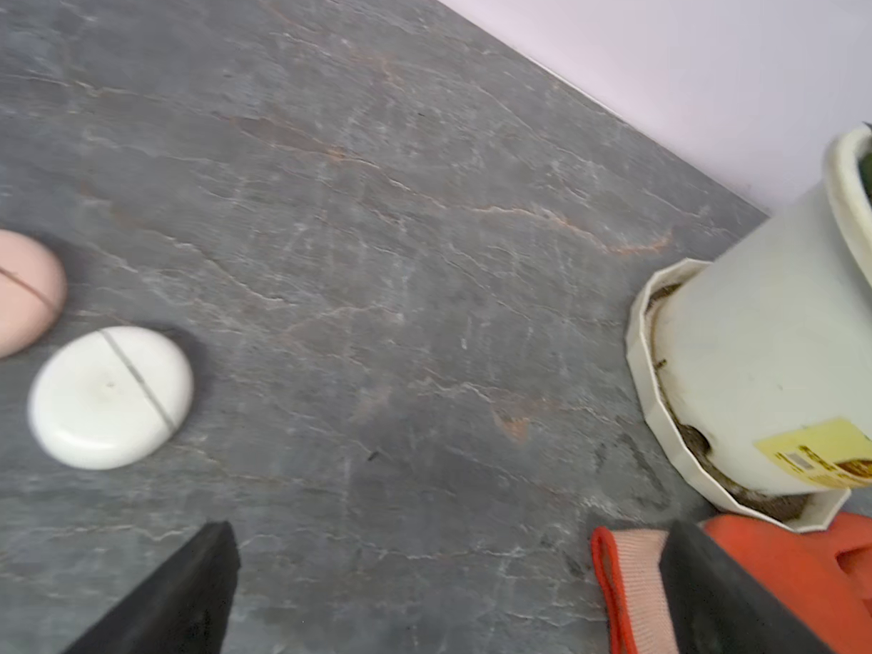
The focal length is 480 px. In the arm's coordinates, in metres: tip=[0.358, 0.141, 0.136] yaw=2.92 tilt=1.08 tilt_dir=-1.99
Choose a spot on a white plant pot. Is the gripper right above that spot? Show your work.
White plant pot: at (828, 385)
Going straight down, the gripper lands at: (336, 582)
Error right in the picture ≈ 0.193 m
Error up in the picture ≈ 0.067 m
Picture right, in the arm's axes = (cos(yaw), sin(yaw)) = (cos(2.92), sin(2.92)) = (-0.976, 0.220)
Picture up, in the arm's axes = (-sin(yaw), cos(yaw)) = (-0.220, -0.976)
Move = error right × picture right + error up × picture up = 0.193 × (-0.976, 0.220) + 0.067 × (-0.220, -0.976) = (-0.203, -0.023) m
New position = tip + move = (0.358, 0.141) + (-0.203, -0.023) = (0.155, 0.118) m
Length of the move = √((-0.203)² + (-0.023)²) = 0.204 m
Lined up (within 0.02 m)? 0.204 ≥ 0.02, so no
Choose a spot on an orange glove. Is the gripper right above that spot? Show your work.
Orange glove: at (833, 572)
Going straight down, the gripper lands at: (336, 582)
Error right in the picture ≈ 0.260 m
Error up in the picture ≈ 0.005 m
Picture right, in the arm's axes = (cos(yaw), sin(yaw)) = (cos(2.92), sin(2.92)) = (-0.976, 0.220)
Picture up, in the arm's axes = (-sin(yaw), cos(yaw)) = (-0.220, -0.976)
Move = error right × picture right + error up × picture up = 0.260 × (-0.976, 0.220) + 0.005 × (-0.220, -0.976) = (-0.255, 0.052) m
New position = tip + move = (0.358, 0.141) + (-0.255, 0.052) = (0.103, 0.193) m
Length of the move = √((-0.255)² + 0.052²) = 0.260 m
Lined up (within 0.02 m)? 0.260 ≥ 0.02, so no
